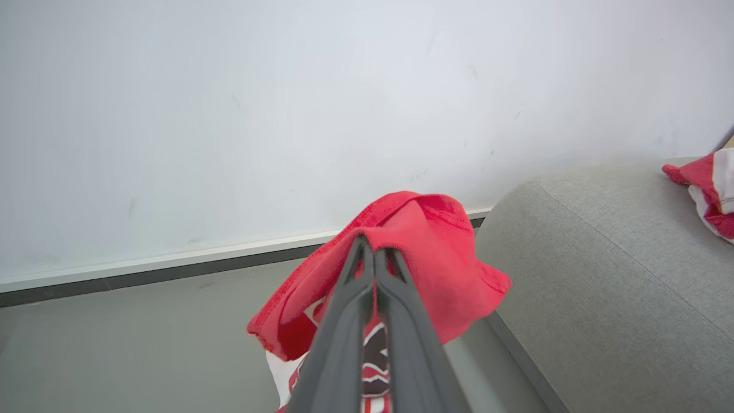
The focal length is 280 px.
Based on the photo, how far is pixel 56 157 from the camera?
0.403m

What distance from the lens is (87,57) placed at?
34.9 centimetres

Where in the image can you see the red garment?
[436,264]

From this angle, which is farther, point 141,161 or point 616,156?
point 616,156

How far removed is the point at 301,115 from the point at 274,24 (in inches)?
5.40

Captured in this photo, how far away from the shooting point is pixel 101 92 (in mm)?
377

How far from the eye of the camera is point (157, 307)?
558 millimetres

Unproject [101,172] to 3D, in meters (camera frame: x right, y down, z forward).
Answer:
(-0.433, -0.074, 0.439)

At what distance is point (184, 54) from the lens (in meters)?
0.385

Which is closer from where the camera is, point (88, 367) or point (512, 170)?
point (88, 367)

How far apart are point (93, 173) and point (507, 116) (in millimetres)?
814

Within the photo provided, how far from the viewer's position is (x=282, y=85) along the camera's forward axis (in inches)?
17.80

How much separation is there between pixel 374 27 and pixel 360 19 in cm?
2.6

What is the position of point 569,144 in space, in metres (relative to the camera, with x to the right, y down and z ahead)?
(0.574, -0.211, 0.781)

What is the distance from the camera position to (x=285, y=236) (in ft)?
2.138

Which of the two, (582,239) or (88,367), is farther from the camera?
(88,367)

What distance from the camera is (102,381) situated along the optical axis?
1.456 ft

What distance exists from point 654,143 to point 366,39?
3.652 feet
